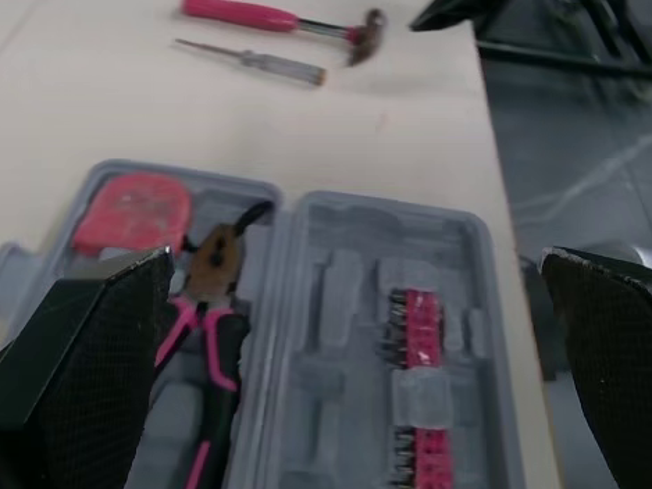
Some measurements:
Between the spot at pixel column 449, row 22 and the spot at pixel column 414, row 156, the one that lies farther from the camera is the spot at pixel column 414, row 156.
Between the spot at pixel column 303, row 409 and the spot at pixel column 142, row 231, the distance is 0.13 meters.
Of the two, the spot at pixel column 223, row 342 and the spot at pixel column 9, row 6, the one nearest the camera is the spot at pixel column 223, row 342.
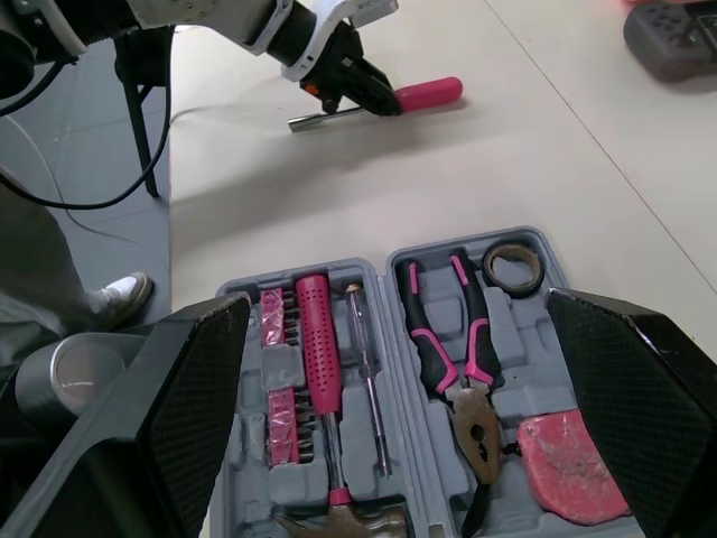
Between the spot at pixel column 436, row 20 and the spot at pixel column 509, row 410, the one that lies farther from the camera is the spot at pixel column 436, row 20.
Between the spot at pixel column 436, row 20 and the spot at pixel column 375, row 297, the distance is 0.38 meters.
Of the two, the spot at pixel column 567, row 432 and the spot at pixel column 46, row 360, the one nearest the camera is the spot at pixel column 567, row 432.
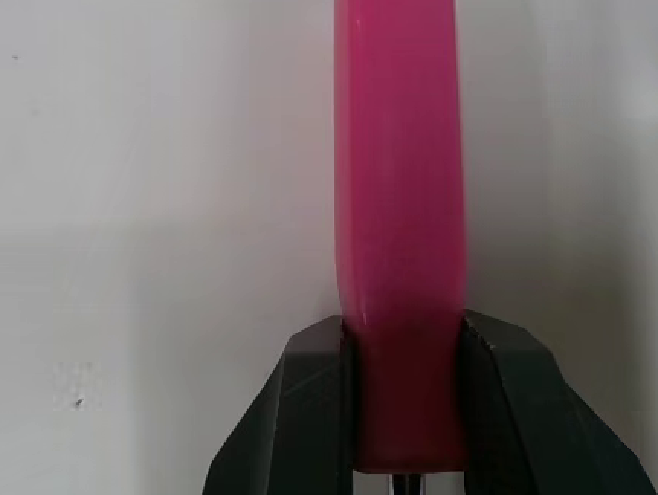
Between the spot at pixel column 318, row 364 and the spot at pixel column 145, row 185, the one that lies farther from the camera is the spot at pixel column 145, row 185.
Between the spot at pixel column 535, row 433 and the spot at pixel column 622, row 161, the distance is 0.08 meters.
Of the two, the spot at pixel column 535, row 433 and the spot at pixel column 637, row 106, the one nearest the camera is the spot at pixel column 535, row 433.
